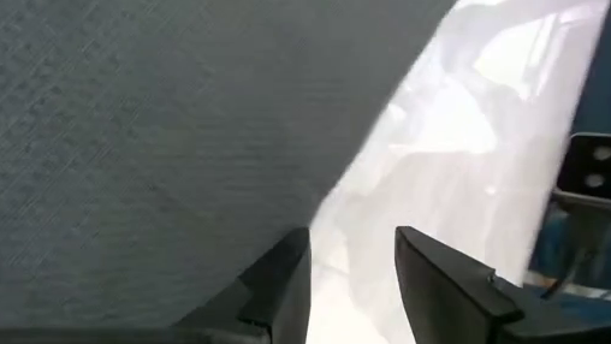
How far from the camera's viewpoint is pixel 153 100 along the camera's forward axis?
0.357 feet

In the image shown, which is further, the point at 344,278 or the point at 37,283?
the point at 344,278

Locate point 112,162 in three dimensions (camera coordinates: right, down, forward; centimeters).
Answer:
(-5.1, -0.2, 10.3)

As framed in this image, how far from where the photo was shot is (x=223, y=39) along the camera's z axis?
0.122m

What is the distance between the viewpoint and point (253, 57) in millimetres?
128

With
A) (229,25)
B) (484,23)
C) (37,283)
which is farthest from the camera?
(484,23)

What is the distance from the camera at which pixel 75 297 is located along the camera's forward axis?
10.0 centimetres

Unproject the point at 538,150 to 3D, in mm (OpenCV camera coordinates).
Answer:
(146, -13, 240)

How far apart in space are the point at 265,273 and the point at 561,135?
0.794 ft

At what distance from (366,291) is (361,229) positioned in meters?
0.029

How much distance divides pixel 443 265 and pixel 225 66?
8.6cm

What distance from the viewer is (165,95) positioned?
111 mm

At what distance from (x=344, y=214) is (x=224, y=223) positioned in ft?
0.170

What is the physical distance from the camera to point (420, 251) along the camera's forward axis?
84 mm

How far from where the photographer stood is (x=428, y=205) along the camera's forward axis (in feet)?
0.614

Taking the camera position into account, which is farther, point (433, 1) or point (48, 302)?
point (433, 1)

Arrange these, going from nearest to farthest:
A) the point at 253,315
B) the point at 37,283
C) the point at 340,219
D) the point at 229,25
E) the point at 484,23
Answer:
the point at 253,315
the point at 37,283
the point at 229,25
the point at 340,219
the point at 484,23

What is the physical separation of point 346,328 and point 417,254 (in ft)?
0.300

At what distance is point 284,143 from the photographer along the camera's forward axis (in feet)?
0.444

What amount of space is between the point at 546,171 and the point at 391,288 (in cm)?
13.7

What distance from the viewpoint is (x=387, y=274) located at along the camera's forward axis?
17.4 centimetres

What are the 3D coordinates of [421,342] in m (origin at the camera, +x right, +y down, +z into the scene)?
(0.026, 0.038, 0.085)
